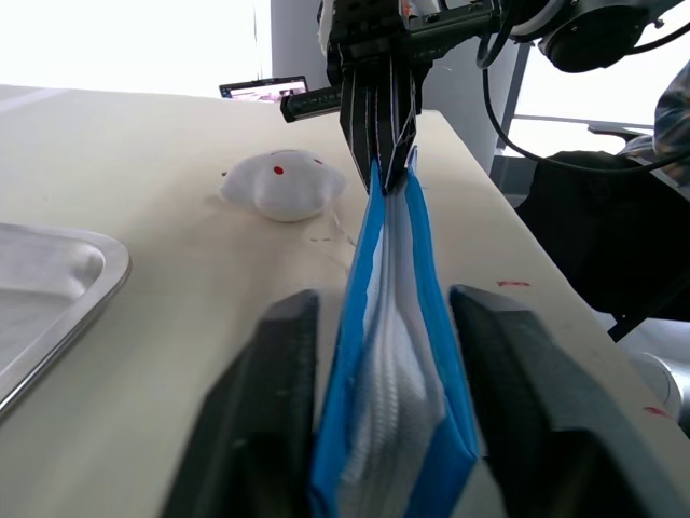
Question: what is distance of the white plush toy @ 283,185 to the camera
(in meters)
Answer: About 0.296 m

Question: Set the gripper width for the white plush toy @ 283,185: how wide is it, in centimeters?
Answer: About 5.2 cm

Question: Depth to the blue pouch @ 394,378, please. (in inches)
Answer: About 3.1 in

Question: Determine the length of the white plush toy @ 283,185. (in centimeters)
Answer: About 9.0 cm

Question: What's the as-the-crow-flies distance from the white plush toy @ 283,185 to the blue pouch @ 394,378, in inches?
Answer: About 9.3 in

